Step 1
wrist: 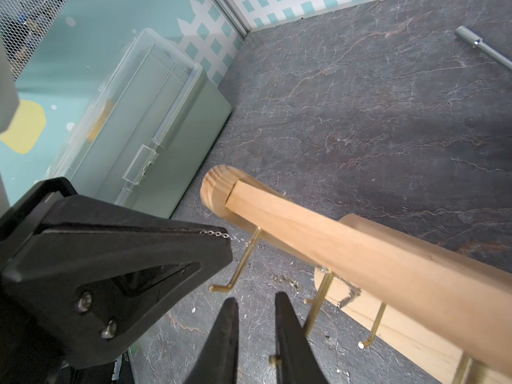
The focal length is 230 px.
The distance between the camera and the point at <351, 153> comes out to thirty centimetres.
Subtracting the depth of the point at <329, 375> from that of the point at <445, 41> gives five centimetres.
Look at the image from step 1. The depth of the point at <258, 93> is forty-nine centimetres.
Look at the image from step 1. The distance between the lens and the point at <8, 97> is eight centimetres.
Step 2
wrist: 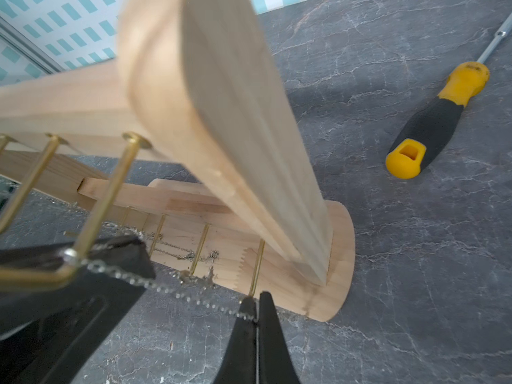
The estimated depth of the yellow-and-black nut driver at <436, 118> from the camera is eighteen centimetres.
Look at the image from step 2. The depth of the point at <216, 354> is twenty centimetres.
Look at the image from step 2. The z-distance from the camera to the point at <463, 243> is seventeen centimetres.
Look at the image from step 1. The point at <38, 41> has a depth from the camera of thirty-six centimetres.
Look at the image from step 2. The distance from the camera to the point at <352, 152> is twenty-three centimetres.
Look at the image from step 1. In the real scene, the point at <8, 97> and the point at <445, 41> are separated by forty centimetres, point to point.
